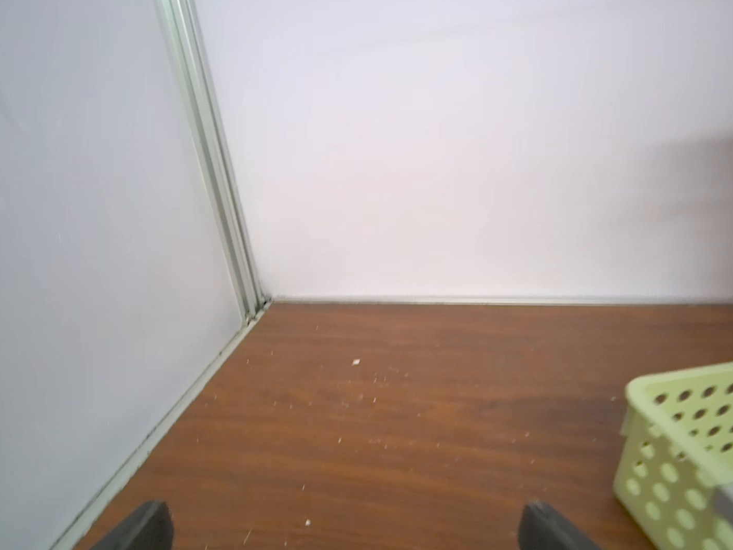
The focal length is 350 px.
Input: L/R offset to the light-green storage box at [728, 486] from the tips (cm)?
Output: Maybe 17.4 centimeters right.
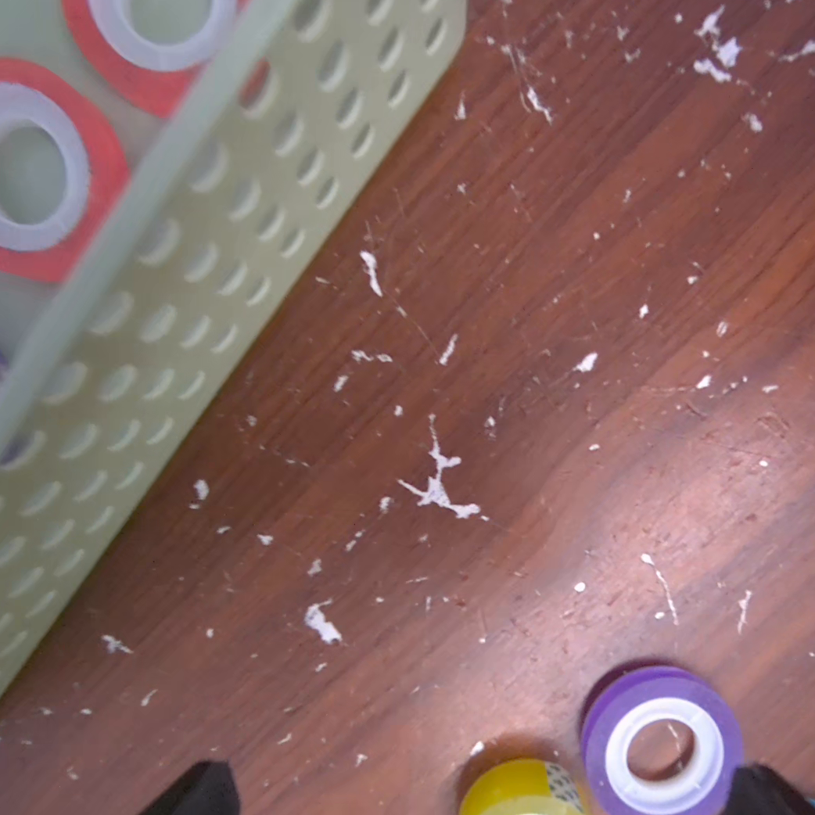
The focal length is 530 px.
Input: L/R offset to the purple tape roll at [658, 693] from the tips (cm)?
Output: Maybe 5.7 centimeters right.
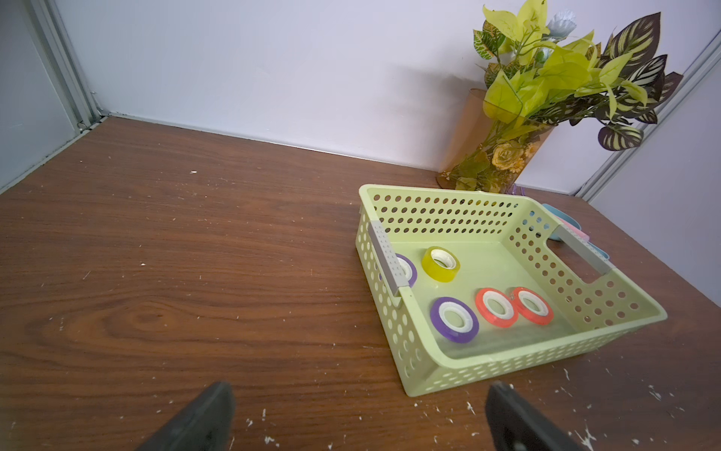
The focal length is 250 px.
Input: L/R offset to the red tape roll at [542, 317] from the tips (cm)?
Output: Maybe 23.9 centimeters right.
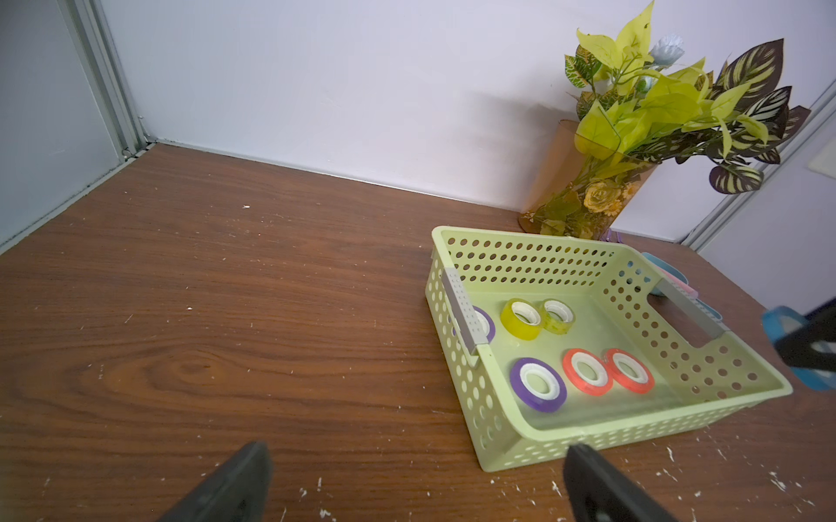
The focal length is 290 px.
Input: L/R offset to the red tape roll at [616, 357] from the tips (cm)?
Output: Maybe 23.9 centimeters right.
